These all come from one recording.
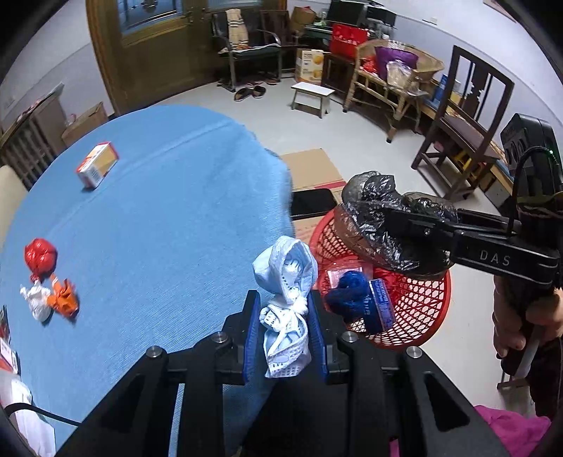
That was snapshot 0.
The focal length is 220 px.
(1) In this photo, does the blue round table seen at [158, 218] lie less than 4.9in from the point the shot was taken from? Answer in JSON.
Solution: {"value": false}
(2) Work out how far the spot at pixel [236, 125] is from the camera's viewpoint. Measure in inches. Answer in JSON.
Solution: {"value_in": 14.1}
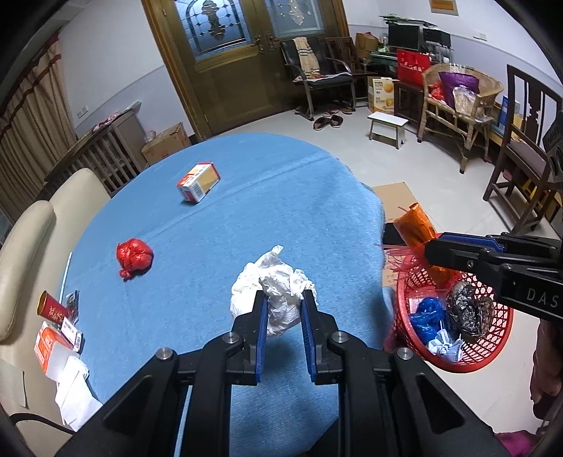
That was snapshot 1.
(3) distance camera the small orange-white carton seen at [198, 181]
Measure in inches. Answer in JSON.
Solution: {"value_in": 16.0}
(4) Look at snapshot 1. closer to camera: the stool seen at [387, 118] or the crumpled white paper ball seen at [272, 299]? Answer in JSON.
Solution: {"value": "crumpled white paper ball"}
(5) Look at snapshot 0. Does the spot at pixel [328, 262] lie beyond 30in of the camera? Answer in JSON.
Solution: {"value": false}
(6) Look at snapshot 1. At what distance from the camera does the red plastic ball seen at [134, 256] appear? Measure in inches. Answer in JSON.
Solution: {"value_in": 12.5}
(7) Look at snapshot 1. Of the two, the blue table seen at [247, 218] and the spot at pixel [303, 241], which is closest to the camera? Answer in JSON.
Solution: {"value": "spot at pixel [303, 241]"}
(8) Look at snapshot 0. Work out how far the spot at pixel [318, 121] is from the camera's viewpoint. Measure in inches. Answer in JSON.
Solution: {"value_in": 58.0}
